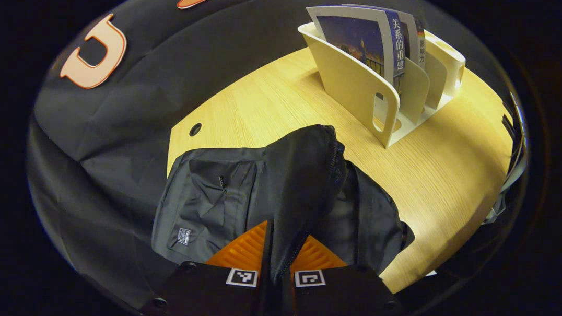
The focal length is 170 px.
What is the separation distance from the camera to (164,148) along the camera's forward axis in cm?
62.5

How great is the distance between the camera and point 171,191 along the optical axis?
0.934 ft

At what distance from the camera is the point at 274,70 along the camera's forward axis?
1.611 ft

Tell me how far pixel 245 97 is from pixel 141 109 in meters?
0.40

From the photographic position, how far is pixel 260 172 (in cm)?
28.6

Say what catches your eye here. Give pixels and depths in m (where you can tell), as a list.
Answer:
- bag (234,199): 0.262 m
- shelf (360,94): 0.226 m
- table (453,167)
- zip (331,162)

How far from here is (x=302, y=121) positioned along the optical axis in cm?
34.2

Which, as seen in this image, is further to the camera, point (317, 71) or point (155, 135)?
point (155, 135)

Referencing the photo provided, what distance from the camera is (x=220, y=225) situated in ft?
0.79

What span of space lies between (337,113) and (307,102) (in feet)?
0.27

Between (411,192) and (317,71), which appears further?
(317,71)

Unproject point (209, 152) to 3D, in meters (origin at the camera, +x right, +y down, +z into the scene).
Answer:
(-0.154, -0.013, 0.335)

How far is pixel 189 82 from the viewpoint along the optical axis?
1.465ft

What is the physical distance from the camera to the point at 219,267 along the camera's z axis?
6.4 cm

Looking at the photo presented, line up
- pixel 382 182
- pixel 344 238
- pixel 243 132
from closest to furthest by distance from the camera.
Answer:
1. pixel 344 238
2. pixel 382 182
3. pixel 243 132

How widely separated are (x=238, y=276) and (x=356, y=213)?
0.582 ft

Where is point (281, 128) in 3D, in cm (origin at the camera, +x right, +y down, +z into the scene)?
(0.1, -7.1, 35.3)

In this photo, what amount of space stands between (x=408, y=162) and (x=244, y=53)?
1.858 feet
